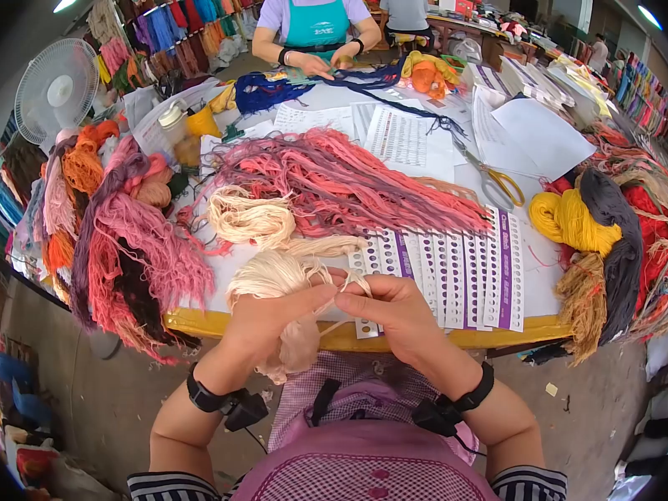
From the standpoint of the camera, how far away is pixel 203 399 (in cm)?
23.1

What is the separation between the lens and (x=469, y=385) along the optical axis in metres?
0.23

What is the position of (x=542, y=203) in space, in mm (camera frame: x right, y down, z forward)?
(417, -95, 382)

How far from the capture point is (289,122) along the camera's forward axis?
61.4 cm

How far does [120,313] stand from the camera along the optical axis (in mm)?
346

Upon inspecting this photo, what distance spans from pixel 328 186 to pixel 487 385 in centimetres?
40.7

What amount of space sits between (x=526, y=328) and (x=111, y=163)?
0.87 meters

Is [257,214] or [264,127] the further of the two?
[264,127]

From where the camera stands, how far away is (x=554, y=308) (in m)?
0.33

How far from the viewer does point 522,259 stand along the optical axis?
38.2cm

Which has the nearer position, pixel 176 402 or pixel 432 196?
pixel 176 402

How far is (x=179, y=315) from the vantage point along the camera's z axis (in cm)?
39.6

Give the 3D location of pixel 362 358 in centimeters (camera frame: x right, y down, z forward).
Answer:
(6.3, 23.9, 53.4)

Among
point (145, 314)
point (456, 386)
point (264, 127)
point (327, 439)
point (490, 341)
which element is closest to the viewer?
point (456, 386)

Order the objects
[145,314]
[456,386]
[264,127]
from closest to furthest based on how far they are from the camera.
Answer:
[456,386] < [145,314] < [264,127]

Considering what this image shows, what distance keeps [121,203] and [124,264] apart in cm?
12.6

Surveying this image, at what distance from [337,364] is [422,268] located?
269 mm

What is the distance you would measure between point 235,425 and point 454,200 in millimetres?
492

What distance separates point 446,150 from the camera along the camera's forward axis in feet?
1.70

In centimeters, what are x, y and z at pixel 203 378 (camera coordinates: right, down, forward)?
(-14.3, 14.0, 23.0)

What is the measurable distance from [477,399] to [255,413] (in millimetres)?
253

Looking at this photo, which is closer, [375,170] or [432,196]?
[432,196]

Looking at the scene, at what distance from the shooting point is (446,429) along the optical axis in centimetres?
23.6
